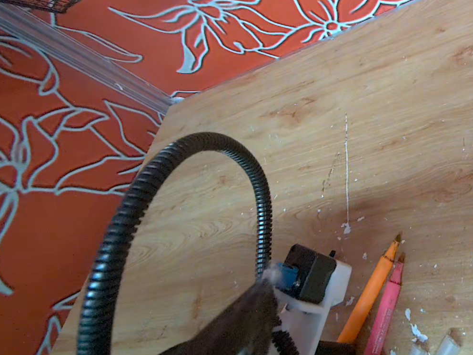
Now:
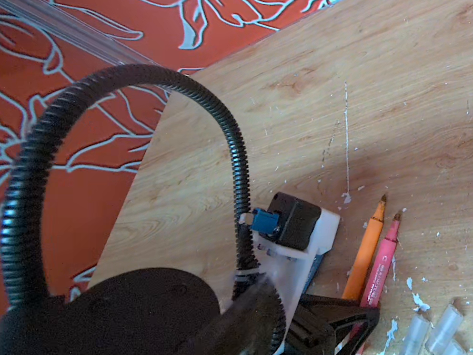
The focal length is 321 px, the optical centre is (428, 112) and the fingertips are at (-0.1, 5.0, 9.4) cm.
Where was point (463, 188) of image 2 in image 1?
[459, 222]
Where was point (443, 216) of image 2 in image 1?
[440, 248]
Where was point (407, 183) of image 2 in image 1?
[406, 215]
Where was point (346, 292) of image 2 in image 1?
[346, 329]
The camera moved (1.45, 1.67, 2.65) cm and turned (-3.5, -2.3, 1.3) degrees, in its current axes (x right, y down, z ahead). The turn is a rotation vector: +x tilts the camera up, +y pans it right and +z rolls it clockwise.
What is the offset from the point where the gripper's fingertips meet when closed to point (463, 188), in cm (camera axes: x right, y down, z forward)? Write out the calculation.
Match in image 1: (459, 222)
Lens distortion: small, but non-square pixels can throw off triangulation
Estimated depth: about 32.2 cm
Right of the camera: about 3.6 cm
Down from the camera: about 7.2 cm
Offset = (right, down, depth) - fingertips = (3.6, 7.2, 32.2) - (-0.1, 5.0, 9.4) = (3.7, 2.2, 22.8) cm
If I closed now, would that point be between the fingertips? no
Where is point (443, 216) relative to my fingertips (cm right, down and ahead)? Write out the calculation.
Match in image 1: (440, 248)
Lens distortion: small
Corrected for the turn = (440, 248) rotated by (3.5, 2.3, -1.3) degrees = (455, 225)
Disparity in x = 455 - 443 = 12 px
Pixels from centre = 455 - 428 = 27 px
Depth = (focal length * move right - pixels from centre * move ahead) / disparity = (321 * 1.45 - 27 * 2.65) / 12 = (465.45 - 71.55) / 12 = 393.9 / 12 = 32.8 cm
Right of the camera: about 1.5 cm
Down from the camera: about 9.9 cm
Offset = (right, down, depth) - fingertips = (1.5, 9.9, 32.8) - (-0.1, 5.0, 9.4) = (1.6, 4.9, 23.4) cm
If I closed now, would that point be between the fingertips? no
